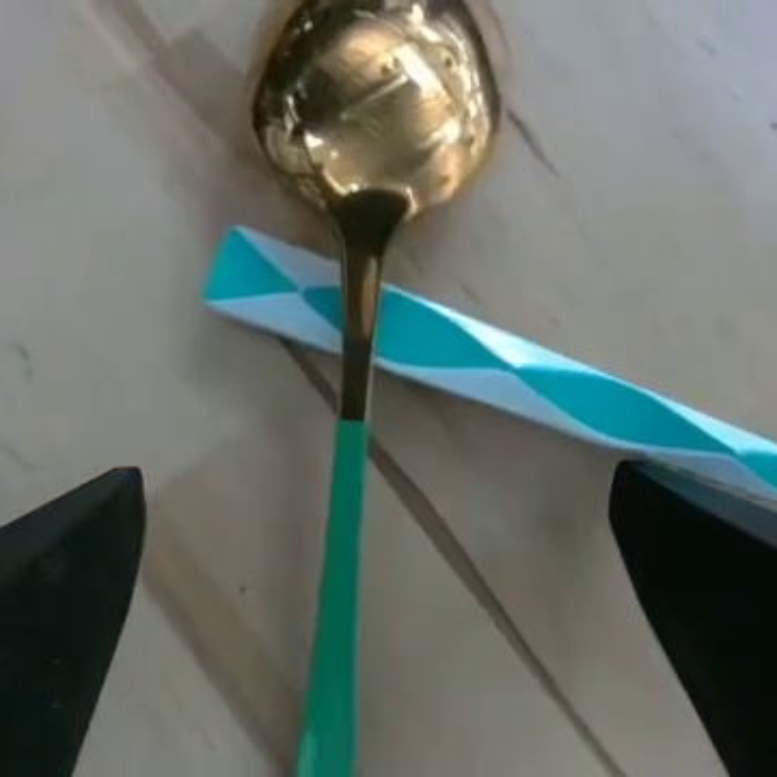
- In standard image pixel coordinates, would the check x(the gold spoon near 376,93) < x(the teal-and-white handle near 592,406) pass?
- yes
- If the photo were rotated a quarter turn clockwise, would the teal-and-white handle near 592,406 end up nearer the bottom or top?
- bottom
